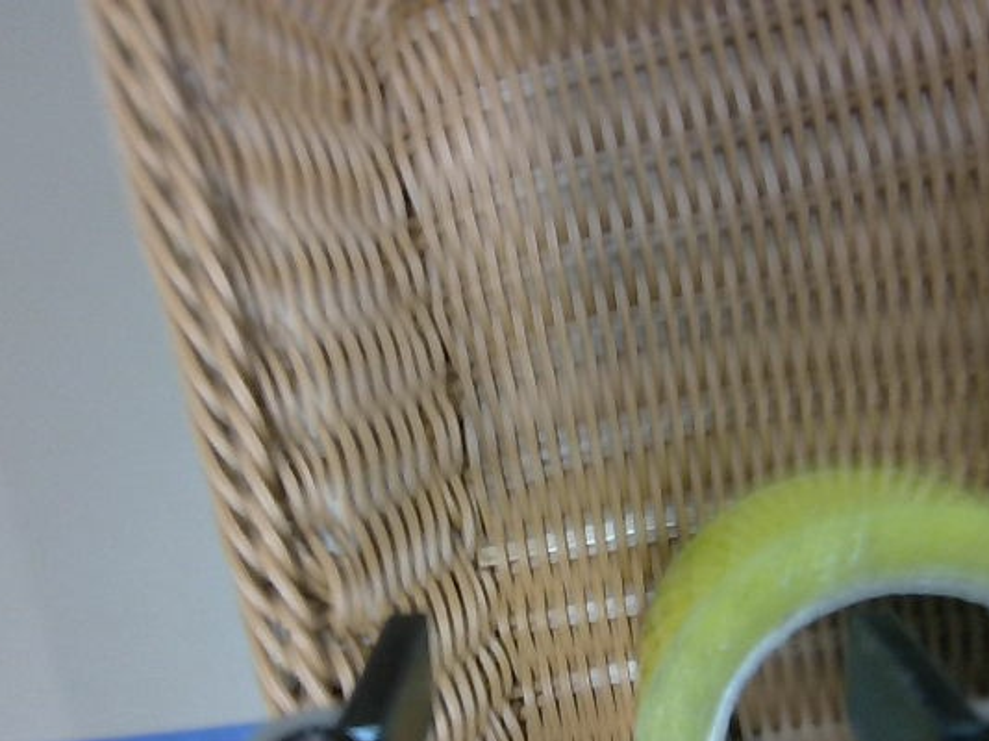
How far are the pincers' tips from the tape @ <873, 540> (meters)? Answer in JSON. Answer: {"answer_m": 0.054}
